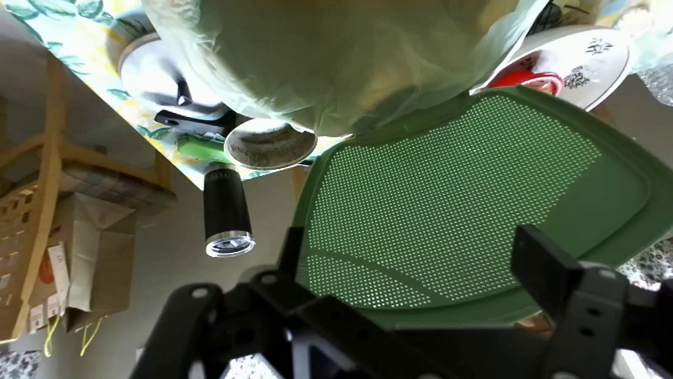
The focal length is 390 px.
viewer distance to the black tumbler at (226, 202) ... 28.6 inches.
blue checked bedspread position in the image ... Not in frame.
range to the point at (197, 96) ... 21.7 inches.
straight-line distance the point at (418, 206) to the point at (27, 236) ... 45.3 inches.
